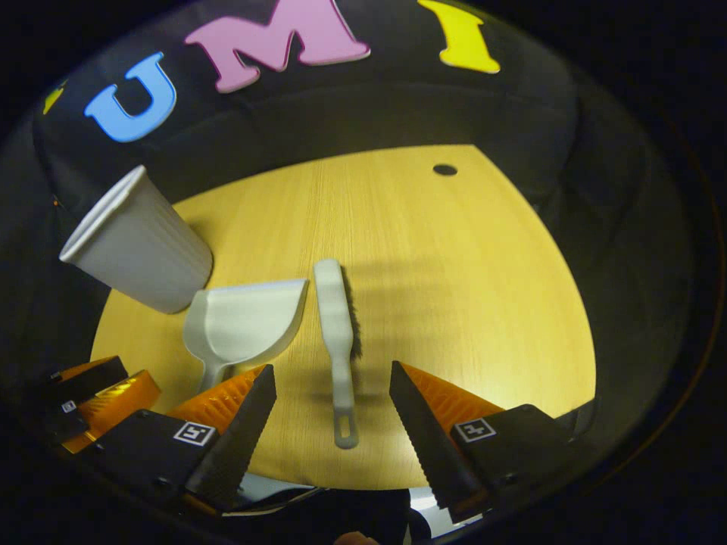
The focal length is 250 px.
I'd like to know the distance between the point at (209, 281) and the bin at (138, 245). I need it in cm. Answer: 14.0
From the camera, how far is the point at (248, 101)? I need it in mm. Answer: 264
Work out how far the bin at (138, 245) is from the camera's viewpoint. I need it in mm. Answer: 191
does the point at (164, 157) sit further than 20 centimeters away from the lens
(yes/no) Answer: Yes
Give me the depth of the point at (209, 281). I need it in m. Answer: 0.317
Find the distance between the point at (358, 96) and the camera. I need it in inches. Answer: 11.8
